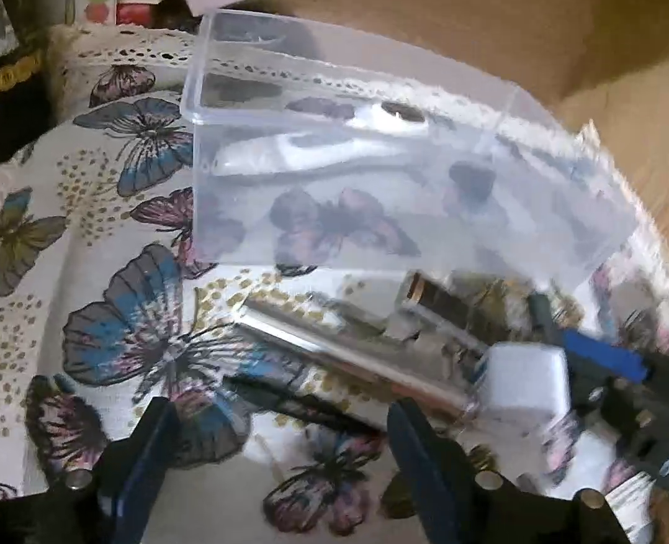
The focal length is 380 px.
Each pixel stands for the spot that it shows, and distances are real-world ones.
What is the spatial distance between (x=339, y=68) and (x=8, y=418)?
0.991 ft

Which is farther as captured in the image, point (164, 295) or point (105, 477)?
point (164, 295)

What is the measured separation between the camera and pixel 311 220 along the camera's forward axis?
15.0 cm

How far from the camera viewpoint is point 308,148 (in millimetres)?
119

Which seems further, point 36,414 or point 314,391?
point 314,391

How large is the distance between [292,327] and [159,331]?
5.1 centimetres

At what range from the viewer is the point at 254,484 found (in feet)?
0.357

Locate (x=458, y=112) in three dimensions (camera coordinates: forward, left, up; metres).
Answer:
(0.341, -0.126, 0.157)

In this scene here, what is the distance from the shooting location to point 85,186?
0.164m

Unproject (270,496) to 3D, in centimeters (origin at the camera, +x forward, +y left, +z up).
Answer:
(10.8, 1.9, -7.3)

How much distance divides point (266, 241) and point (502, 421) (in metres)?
0.122

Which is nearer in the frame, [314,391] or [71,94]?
[314,391]

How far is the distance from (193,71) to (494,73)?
1.444 ft

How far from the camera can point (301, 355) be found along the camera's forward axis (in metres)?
0.142

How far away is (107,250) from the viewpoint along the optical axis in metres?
0.144

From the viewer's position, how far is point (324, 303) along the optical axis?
164mm

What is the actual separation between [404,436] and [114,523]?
0.250ft

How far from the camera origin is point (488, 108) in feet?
0.981

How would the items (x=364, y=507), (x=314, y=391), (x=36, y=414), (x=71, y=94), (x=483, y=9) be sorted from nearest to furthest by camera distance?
(x=36, y=414), (x=364, y=507), (x=314, y=391), (x=71, y=94), (x=483, y=9)

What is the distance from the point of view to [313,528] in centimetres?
10.5

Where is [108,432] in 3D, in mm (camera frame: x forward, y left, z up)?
(101, 73, -52)

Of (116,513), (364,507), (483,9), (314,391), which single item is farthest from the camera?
(483,9)

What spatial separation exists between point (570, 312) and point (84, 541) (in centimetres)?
27.8
